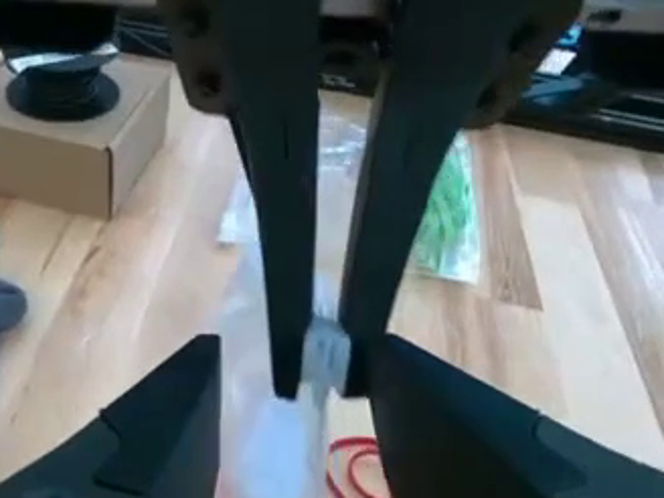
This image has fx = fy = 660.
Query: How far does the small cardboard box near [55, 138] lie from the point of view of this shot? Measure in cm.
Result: 34.8 centimetres
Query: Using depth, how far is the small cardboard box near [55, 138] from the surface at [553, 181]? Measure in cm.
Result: 35.8 centimetres
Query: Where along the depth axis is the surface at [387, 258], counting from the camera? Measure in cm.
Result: 12.0 centimetres
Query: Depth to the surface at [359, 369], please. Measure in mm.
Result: 117 millimetres
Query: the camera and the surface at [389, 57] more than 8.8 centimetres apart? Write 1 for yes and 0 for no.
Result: 1
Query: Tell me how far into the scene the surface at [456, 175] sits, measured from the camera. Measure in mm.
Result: 458 millimetres
